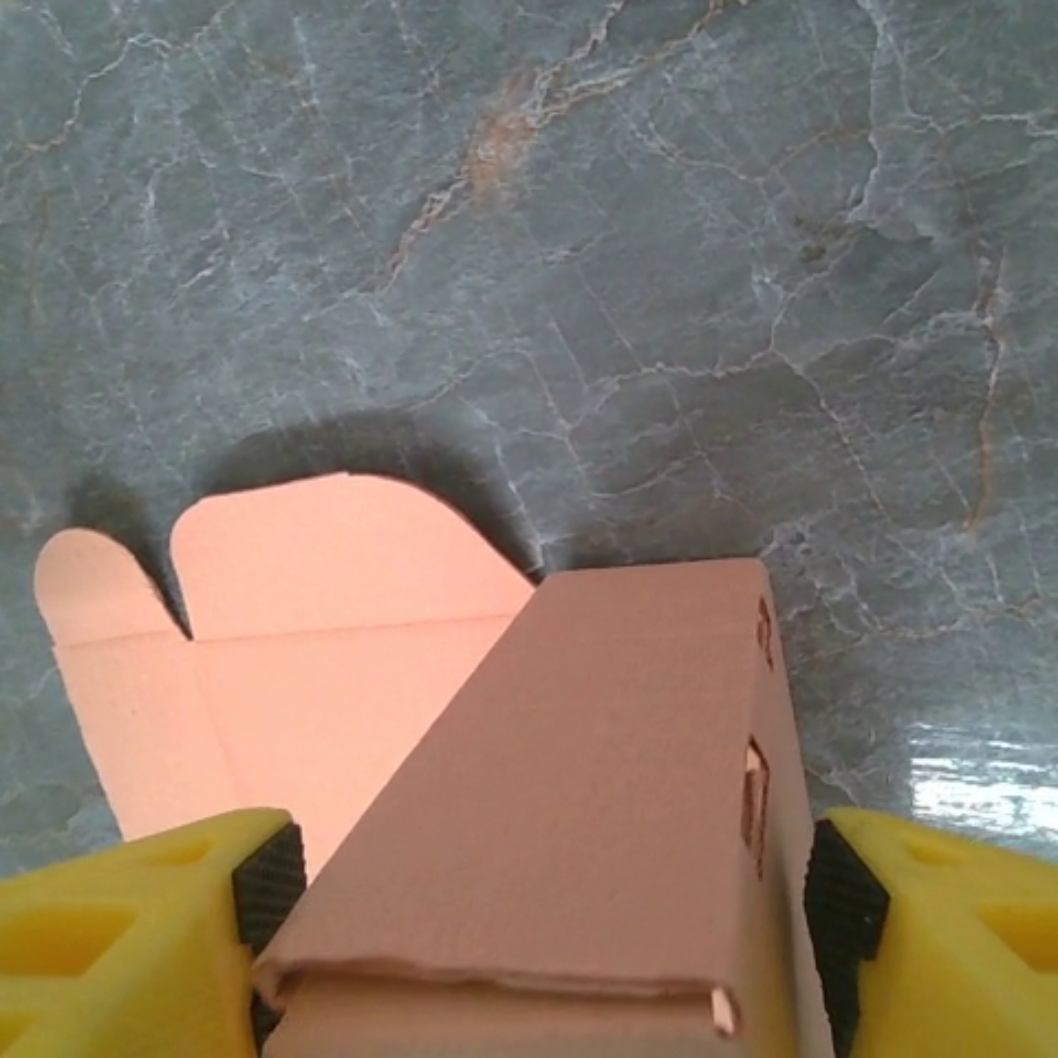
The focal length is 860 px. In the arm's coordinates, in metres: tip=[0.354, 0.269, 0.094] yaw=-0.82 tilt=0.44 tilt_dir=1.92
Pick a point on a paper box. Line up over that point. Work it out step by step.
Paper box: pixel (569, 880)
Going straight down, the gripper lands at: (554, 845)
Offset right in the image ≈ 0.008 m
Offset up in the image ≈ 0.009 m (measured parallel to the ground, though from here the point appears below the landing spot)
Image right, in the arm's axes = (cos(yaw), sin(yaw)) = (cos(-0.82), sin(-0.82)) = (0.682, -0.731)
Image up, in the arm's axes = (-sin(yaw), cos(yaw)) = (0.731, 0.682)
Move = offset right × image right + offset up × image up = 0.008 × (0.682, -0.731) + 0.009 × (0.731, 0.682) = (0.012, 0.000) m
New position = tip + move = (0.354, 0.269) + (0.012, 0.000) = (0.366, 0.269) m
Distance to move = √(0.012² + 0.000²) = 0.012 m
Lined up already (within 0.02 m)? 0.012 < 0.02, so yes
